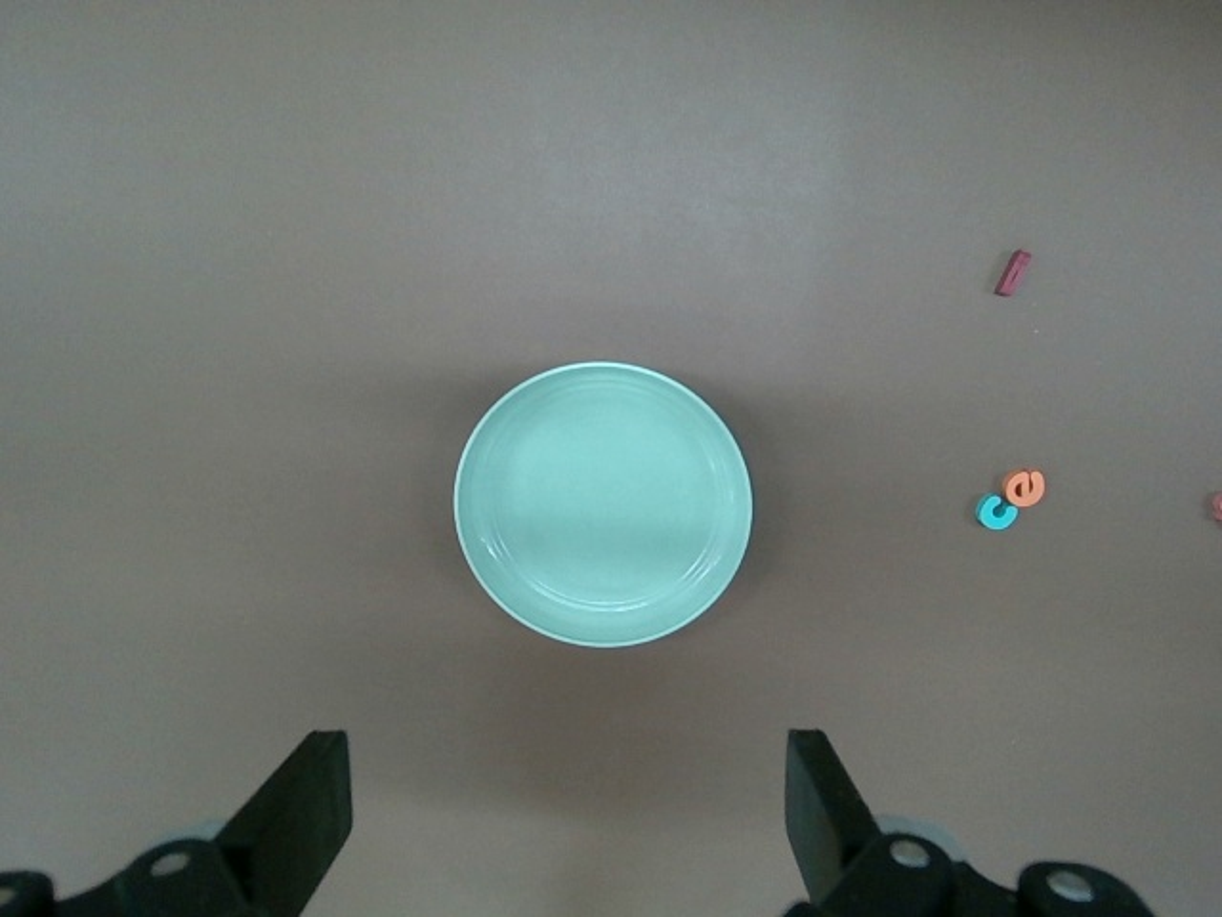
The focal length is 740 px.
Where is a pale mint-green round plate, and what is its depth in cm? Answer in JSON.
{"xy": [604, 486], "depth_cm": 50.8}
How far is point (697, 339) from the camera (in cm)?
48.6
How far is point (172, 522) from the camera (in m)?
0.532
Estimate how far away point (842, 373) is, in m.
0.488
